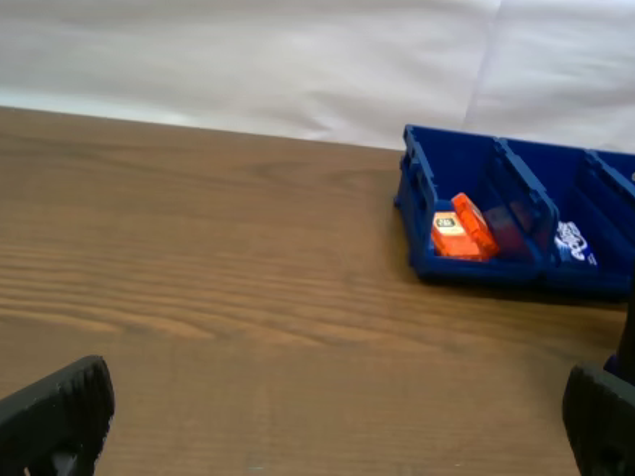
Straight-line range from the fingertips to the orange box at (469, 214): 371 millimeters.
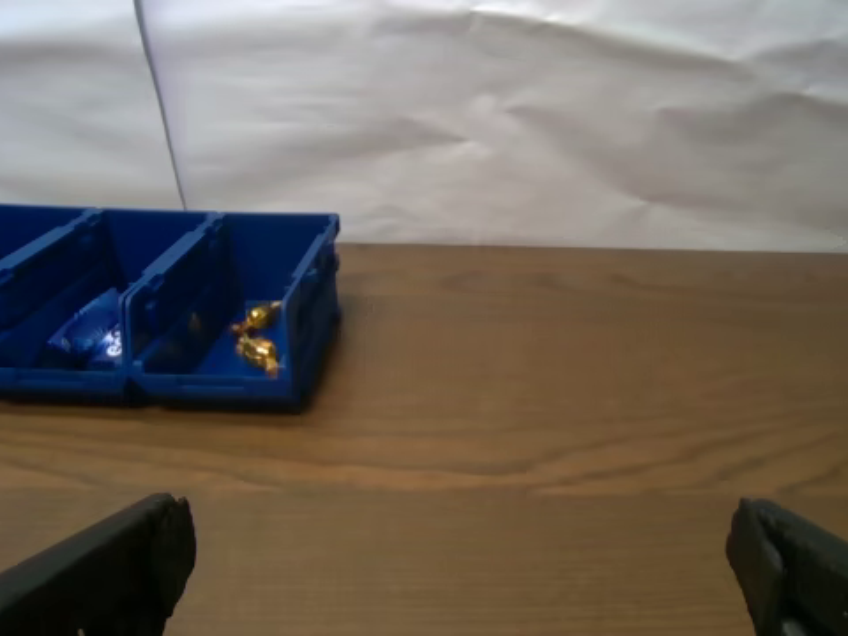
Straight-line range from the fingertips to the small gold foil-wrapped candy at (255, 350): 356 millimeters.
